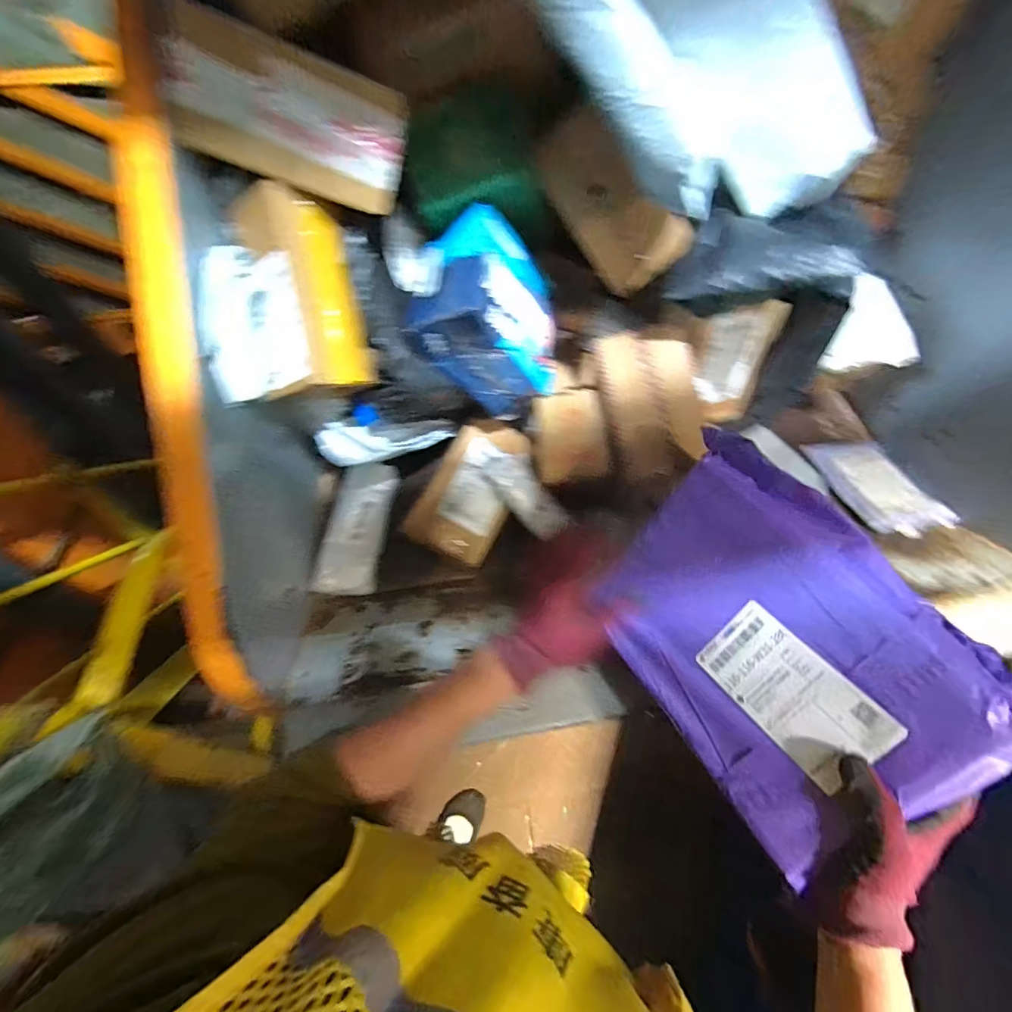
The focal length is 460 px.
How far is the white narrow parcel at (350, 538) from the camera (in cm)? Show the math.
Opposite edges: (372, 462), (342, 596)
Real span ~ 21.2 cm
Span in pixels = sqrt((372 - 342)**2 + (596 - 462)**2) = 137 px
Depth = focal length * real span / span in pixels = 460 * 21.2 / 137 = 71.2 cm
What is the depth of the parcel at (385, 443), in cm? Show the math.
Opposite edges: (315, 447), (455, 425)
Real span ~ 20.1 cm
Span in pixels = sqrt((455 - 315)**2 + (447 - 425)**2) = 142 px
Depth = focal length * real span / span in pixels = 460 * 20.1 / 142 = 65.1 cm
